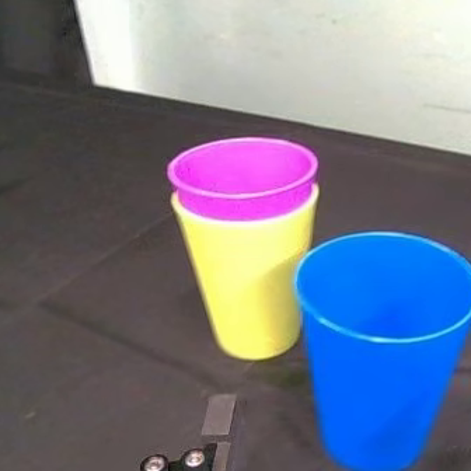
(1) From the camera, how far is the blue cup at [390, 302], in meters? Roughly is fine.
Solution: 0.23 m from the camera.
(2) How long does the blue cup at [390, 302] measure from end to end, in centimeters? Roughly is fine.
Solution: It's about 9 cm long.
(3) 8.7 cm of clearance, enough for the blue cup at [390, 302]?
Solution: yes
